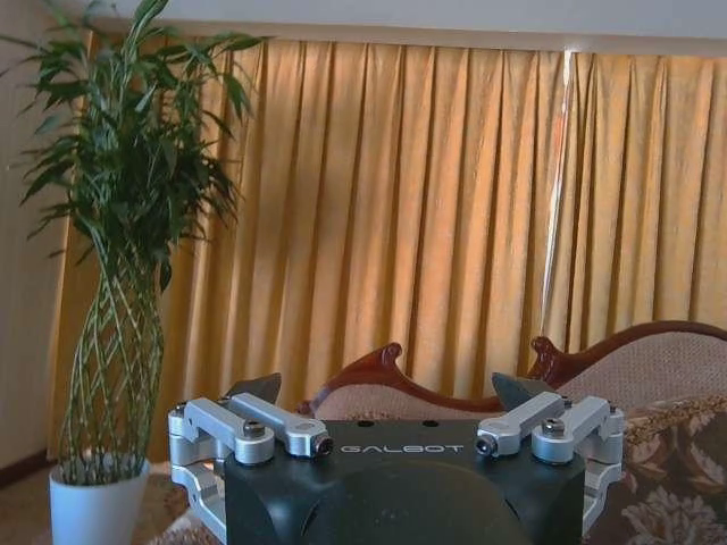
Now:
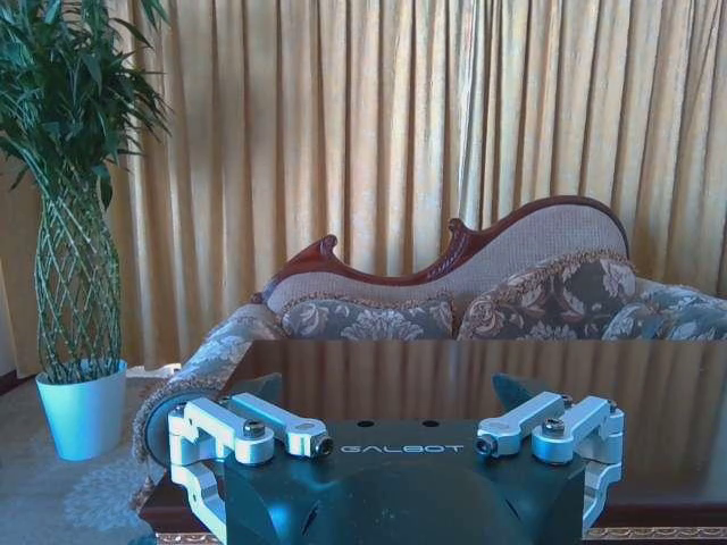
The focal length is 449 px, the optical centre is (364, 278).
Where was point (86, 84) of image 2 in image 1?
[162, 168]
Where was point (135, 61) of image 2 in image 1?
[216, 150]
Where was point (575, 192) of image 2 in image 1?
[685, 317]
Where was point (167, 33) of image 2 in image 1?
[252, 127]
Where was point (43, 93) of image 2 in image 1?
[120, 175]
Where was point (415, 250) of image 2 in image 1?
[487, 367]
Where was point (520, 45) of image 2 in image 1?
[617, 153]
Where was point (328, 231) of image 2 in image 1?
[392, 338]
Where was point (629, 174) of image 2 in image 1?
out of view
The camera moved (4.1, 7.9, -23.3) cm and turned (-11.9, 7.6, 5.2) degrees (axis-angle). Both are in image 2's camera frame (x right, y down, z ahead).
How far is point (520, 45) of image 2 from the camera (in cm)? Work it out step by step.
Same point in image 1: (617, 153)
Lens distortion: small
Without the rotation = (617, 153) rotated by (11.9, -7.6, -5.2) degrees = (545, 36)
Parallax in x = 545 - 520 = 25 px
Pixels from centre = 545 - 364 = 181 px
Depth = (focal length × move right - pixels from centre × move ahead) / parallax = (449 × 4.1 - 181 × (-23.3)) / 25 = (1840.9 - (-4217.3)) / 25 = 6058.2 / 25 = 242.3 cm
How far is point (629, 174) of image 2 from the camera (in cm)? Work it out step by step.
Same point in image 1: out of view, so can't triangulate
Estimated depth ≈ 253.5 cm
